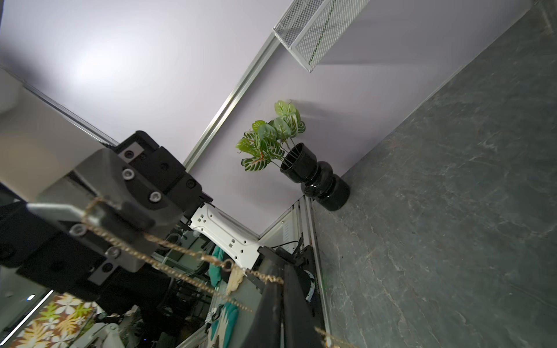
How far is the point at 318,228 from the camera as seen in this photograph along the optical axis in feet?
1.80

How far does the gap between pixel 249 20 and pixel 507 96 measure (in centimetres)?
53.6

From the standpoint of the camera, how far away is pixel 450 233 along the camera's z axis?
0.981 feet

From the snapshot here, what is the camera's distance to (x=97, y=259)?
0.409ft

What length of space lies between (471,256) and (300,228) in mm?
397

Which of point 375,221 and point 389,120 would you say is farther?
point 389,120

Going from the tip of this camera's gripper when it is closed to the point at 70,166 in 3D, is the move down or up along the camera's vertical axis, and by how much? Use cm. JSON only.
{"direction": "up", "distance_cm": 5.2}

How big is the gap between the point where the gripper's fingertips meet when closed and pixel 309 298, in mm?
392

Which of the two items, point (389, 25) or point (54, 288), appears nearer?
point (54, 288)

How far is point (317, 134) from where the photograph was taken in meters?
0.60

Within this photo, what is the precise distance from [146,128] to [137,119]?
0.03 meters

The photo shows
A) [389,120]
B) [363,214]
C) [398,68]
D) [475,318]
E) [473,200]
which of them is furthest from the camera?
[389,120]

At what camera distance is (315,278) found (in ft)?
1.48

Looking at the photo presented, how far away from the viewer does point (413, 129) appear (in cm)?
47.7

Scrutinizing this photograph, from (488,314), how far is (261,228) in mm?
639

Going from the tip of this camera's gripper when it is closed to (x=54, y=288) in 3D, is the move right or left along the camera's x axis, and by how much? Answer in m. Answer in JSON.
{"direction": "left", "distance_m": 0.130}

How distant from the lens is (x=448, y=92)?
1.497 feet

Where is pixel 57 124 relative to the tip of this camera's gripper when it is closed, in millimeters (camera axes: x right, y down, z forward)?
(-141, -77, 28)

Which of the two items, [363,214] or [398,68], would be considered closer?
[363,214]

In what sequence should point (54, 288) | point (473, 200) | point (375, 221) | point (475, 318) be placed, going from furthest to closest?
point (375, 221) > point (473, 200) > point (475, 318) > point (54, 288)

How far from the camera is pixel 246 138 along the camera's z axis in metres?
0.52

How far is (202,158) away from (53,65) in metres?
0.43

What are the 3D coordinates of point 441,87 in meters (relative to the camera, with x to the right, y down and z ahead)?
(0.400, -0.187, 0.481)

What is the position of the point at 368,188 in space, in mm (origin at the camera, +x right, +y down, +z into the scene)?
(221, 45, 487)

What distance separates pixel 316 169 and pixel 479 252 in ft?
1.02

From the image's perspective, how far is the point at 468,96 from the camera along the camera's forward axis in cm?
40.8

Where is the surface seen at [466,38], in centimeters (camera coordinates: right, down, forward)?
(45.6, -29.8, 47.7)
